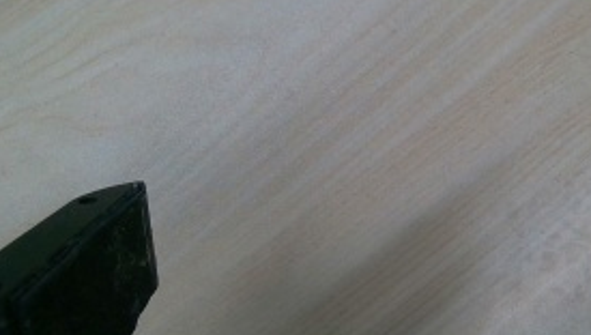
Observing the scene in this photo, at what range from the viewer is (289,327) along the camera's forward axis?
131 mm

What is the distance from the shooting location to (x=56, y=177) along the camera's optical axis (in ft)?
0.47

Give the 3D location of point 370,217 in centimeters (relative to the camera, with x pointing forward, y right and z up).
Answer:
(13.4, 2.2, -1.5)

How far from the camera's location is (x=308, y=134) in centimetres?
14.0

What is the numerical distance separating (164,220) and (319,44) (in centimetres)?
6.9

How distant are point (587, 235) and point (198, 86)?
0.12 meters

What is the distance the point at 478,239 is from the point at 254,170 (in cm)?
6.9

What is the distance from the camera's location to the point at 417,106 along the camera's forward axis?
0.14 meters

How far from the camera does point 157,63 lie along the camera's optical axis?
146mm

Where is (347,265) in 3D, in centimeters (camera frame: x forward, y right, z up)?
(13.3, 1.5, -2.8)

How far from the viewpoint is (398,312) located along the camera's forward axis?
0.425 ft

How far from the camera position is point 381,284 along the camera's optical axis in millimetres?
131

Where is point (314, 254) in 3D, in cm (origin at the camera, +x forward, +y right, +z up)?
(13.4, 0.6, -2.5)

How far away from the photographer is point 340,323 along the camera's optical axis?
0.13 metres

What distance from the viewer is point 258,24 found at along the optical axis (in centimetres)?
14.6

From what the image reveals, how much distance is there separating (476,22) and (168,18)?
94 mm

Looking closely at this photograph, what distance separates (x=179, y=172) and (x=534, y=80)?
0.11 metres

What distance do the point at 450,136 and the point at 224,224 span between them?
0.07m
